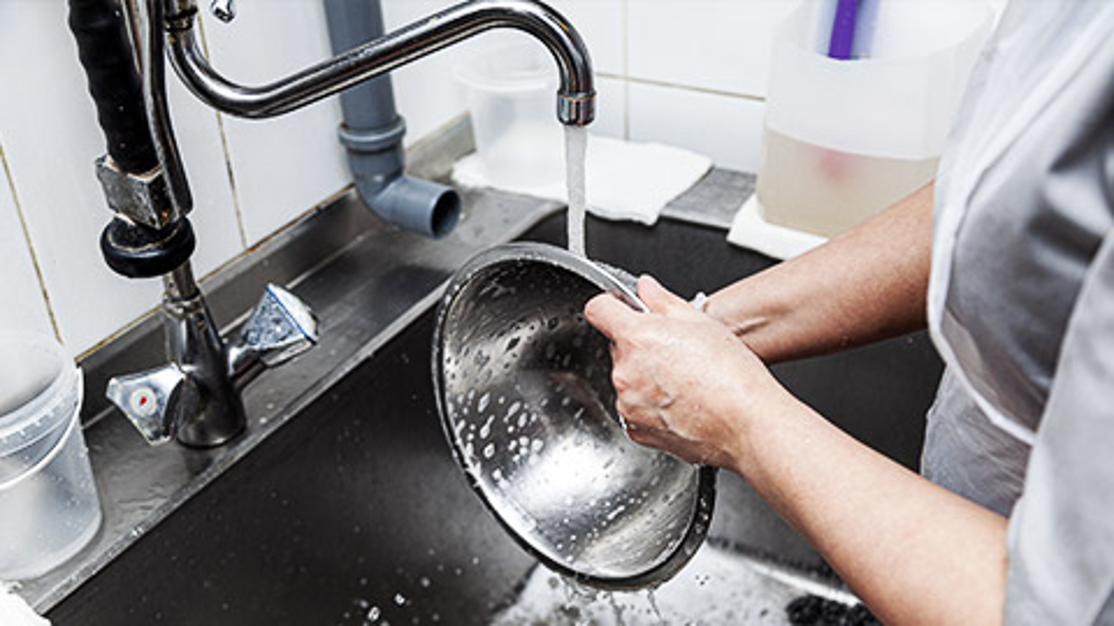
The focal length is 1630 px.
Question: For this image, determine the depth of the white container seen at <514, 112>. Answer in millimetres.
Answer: about 1531mm

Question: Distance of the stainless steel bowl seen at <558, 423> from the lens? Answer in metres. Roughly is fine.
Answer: about 1.21m

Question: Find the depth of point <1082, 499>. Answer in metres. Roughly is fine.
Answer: about 0.86m

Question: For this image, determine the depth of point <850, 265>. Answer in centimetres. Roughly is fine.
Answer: about 116cm

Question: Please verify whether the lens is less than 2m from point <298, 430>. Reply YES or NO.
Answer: YES

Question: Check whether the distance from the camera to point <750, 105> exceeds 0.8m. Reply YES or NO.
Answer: YES

